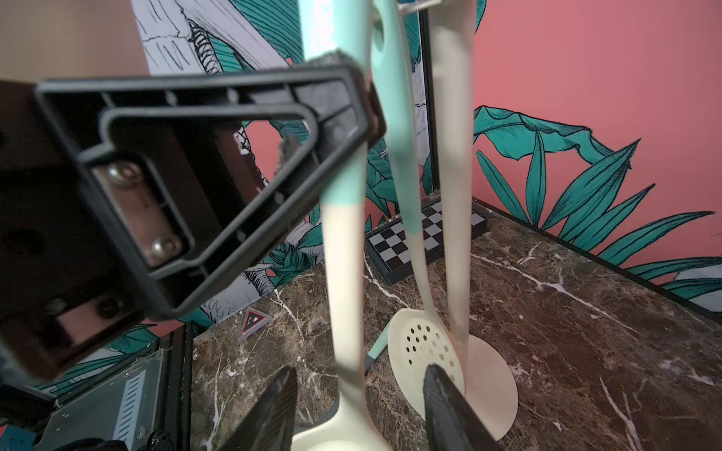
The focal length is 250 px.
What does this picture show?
A black gripper is close to teal and cream kitchen utensils hanging from a stand on a brown marbled surface, with a pink wall painted with teal leaves behind.

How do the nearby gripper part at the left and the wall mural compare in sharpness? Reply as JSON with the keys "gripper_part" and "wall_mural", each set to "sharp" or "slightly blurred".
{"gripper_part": "slightly blurred", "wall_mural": "sharp"}

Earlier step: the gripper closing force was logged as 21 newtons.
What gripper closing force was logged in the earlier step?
The logged gripper closing force was 21 newtons.

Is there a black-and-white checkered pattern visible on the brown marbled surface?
Yes, a black-and-white checkered pattern is visible on the surface near the wall.

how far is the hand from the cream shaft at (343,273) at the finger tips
1.6 inches

